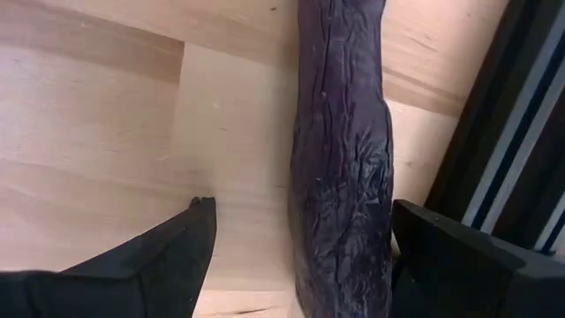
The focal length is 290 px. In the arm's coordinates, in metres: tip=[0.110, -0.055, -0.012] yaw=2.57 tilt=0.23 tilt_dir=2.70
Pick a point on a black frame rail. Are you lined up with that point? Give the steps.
Black frame rail: pixel (507, 151)
Spot straight below the gripper: (307, 209)
Gap right in the image ≈ 0.090 m
Gap up in the image ≈ 0.017 m
Image right, in the arm's axes = (cos(yaw), sin(yaw)) = (cos(2.57), sin(2.57)) = (-0.841, 0.541)
Image up, in the arm's axes = (-sin(yaw), cos(yaw)) = (-0.541, -0.841)
Move = gap right · image right + gap up · image up = 0.090 · (-0.841, 0.541) + 0.017 · (-0.541, -0.841) = (-0.085, 0.034) m
Target = tip + move = (0.110, -0.055) + (-0.085, 0.034) = (0.025, -0.021) m
Length of the move = √((-0.085)² + 0.034²) = 0.092 m
Lined up (within 0.02 m)? 0.092 ≥ 0.02, so no
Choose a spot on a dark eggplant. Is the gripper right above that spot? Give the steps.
Dark eggplant: pixel (340, 159)
Spot straight below the gripper: (307, 209)
Gap right in the image ≈ 0.004 m
Gap up in the image ≈ 0.025 m
Image right, in the arm's axes = (cos(yaw), sin(yaw)) = (cos(2.57), sin(2.57)) = (-0.841, 0.541)
Image up, in the arm's axes = (-sin(yaw), cos(yaw)) = (-0.541, -0.841)
Move = gap right · image right + gap up · image up = 0.004 · (-0.841, 0.541) + 0.025 · (-0.541, -0.841) = (-0.017, -0.019) m
Target = tip + move = (0.110, -0.055) + (-0.017, -0.019) = (0.093, -0.074) m
Length of the move = √((-0.017)² + (-0.019)²) = 0.025 m
Lined up (within 0.02 m)? 0.025 ≥ 0.02, so no
